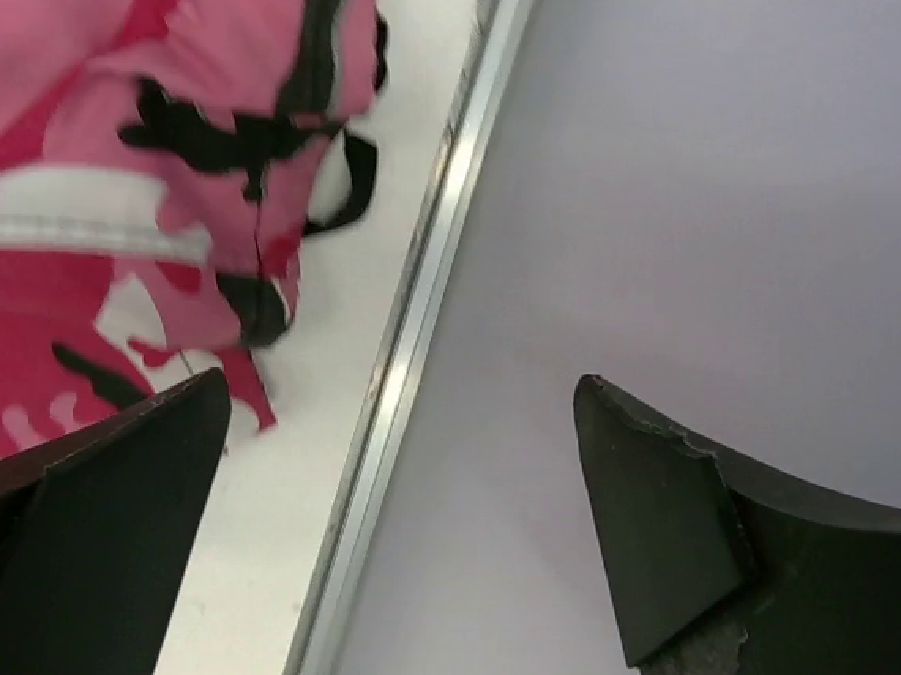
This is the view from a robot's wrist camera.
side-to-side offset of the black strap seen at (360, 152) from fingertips 22 mm to the left
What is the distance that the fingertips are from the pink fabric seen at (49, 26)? 183 mm
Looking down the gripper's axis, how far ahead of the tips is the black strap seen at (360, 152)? 136 mm
